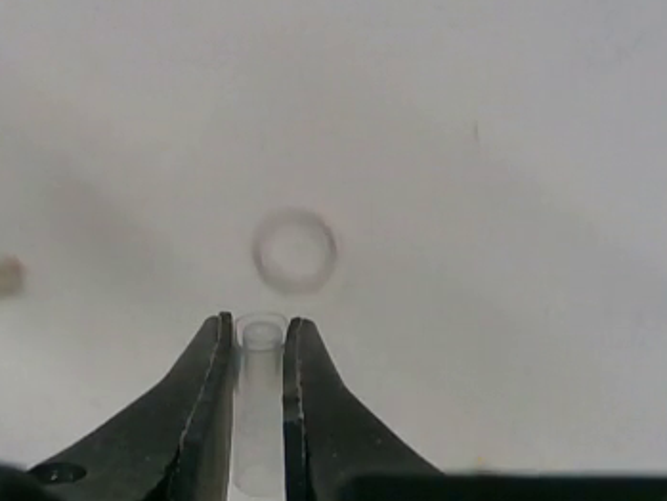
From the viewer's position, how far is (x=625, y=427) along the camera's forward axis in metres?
0.436

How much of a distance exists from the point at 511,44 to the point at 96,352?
360mm

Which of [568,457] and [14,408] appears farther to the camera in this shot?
[14,408]

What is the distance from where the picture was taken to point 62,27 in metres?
0.585

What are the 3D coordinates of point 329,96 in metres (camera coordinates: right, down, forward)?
(-0.003, -0.111, 0.540)

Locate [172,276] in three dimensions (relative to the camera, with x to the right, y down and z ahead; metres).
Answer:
(-0.107, 0.017, 0.494)

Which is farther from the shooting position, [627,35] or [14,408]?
[627,35]

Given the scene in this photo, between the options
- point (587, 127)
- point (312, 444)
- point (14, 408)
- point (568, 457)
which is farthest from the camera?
point (587, 127)

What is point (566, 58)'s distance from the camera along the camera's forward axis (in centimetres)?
53.7

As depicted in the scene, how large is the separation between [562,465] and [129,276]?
0.295 meters

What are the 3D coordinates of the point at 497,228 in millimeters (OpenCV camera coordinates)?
(106, -14, 490)

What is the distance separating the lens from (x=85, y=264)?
0.503 metres

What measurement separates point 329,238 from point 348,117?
0.307ft

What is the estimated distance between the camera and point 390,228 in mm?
496

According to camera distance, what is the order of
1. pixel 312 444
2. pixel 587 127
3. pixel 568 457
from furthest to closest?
pixel 587 127
pixel 568 457
pixel 312 444

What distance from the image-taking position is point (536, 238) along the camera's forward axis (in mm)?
486

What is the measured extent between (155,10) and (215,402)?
0.541 meters

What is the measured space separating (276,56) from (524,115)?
185 millimetres

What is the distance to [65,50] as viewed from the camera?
0.576 m

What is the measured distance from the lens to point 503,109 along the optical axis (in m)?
0.525

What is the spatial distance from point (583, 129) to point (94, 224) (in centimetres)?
34.1

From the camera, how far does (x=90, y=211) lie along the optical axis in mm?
518

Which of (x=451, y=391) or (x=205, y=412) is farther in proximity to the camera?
(x=451, y=391)
